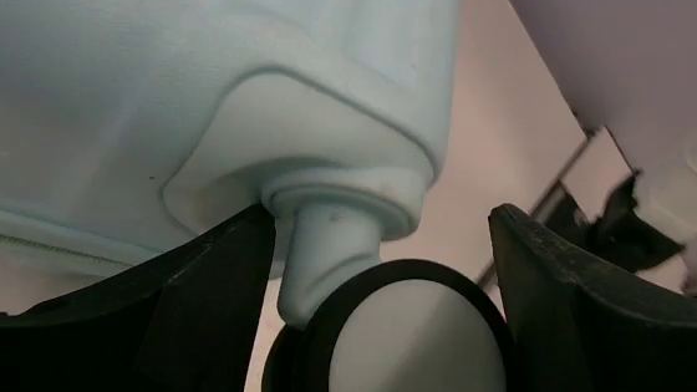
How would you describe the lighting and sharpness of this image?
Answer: The image is dimly lit and somewhat soft, with the background at the right noticeably blurred.
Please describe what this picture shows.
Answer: The picture shows a close view of a pale blue, suitcase-like object with a caster positioned between two black gripper fingers, against a pale background with blurred items at the right.
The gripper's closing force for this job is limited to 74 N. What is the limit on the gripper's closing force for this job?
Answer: 74 N
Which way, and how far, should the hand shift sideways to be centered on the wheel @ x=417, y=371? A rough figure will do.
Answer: right 1 centimeter
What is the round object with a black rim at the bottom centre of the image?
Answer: A caster wheel
